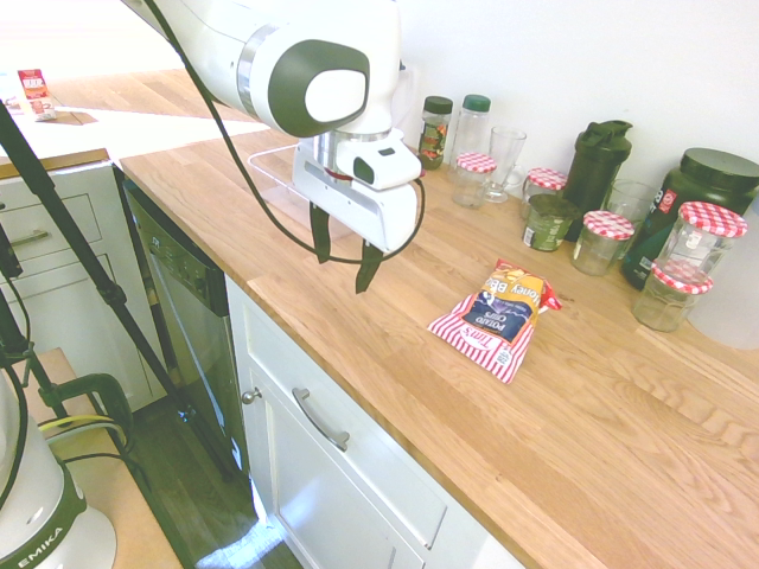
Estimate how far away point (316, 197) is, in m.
0.600
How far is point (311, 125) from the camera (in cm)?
41.4
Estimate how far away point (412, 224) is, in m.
0.528
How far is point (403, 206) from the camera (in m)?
0.506
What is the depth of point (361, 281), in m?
0.603
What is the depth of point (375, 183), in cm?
48.4
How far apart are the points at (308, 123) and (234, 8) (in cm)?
13.6
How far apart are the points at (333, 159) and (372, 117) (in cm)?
6.2
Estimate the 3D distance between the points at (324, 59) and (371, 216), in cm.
18.4
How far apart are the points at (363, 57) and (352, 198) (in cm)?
16.5
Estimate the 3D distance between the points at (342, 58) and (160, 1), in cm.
15.6
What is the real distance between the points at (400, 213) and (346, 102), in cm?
13.3
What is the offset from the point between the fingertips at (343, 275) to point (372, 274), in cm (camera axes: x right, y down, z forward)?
4.2, -0.1, -4.3
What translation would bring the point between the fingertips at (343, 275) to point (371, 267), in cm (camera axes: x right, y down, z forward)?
4.1, -1.0, -5.8
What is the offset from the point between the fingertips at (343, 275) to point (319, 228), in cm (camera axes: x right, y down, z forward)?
-3.1, -6.5, -1.8
